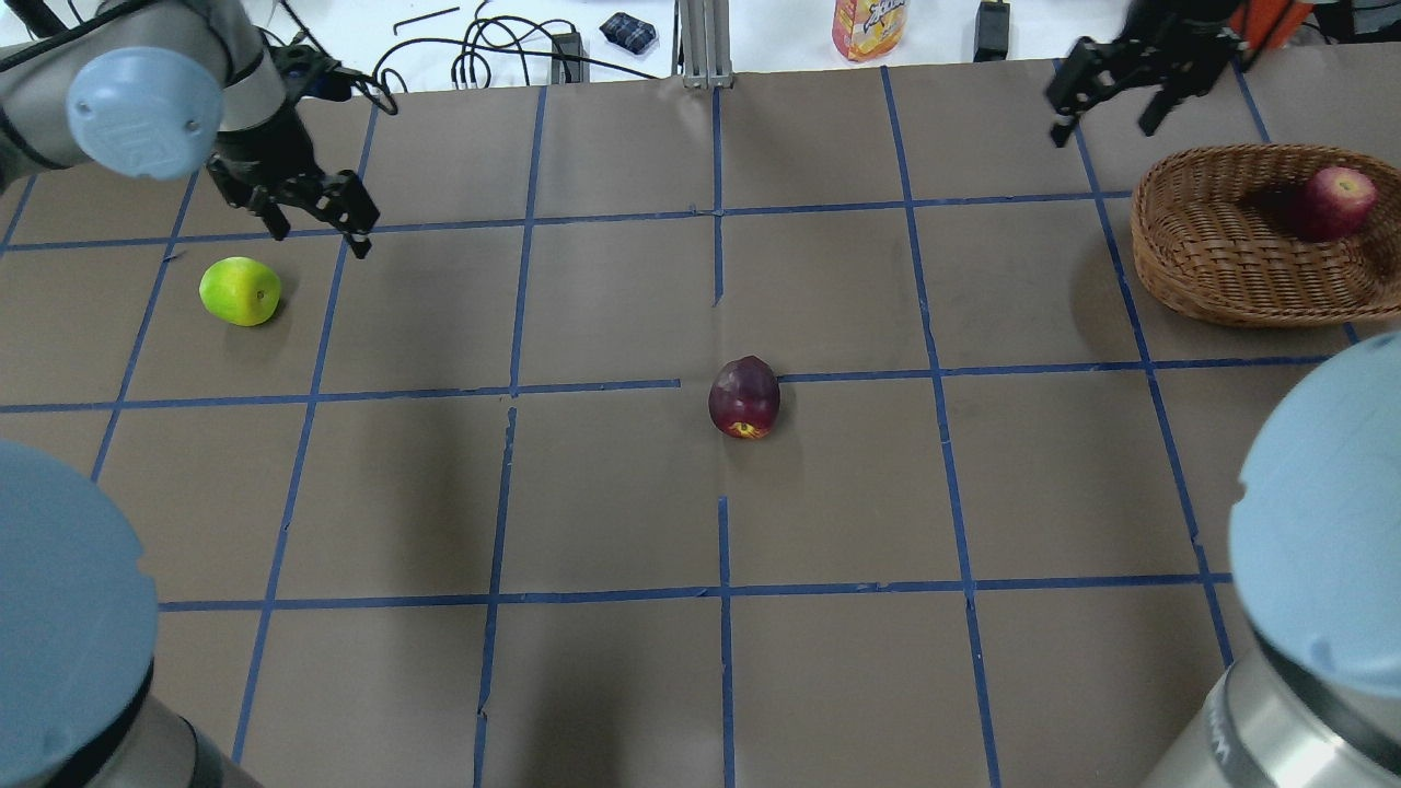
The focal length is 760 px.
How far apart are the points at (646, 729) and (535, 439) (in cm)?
33.1
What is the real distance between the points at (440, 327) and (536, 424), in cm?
18.8
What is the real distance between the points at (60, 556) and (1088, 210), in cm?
102.0
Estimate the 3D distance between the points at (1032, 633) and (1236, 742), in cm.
44.5
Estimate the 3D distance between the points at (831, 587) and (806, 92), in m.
0.669
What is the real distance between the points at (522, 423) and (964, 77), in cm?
75.6
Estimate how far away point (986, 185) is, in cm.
98.1
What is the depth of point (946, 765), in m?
0.706
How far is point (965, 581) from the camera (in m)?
0.775
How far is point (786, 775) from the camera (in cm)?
71.1
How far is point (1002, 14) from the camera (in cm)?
117.5
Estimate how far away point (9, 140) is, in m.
0.476
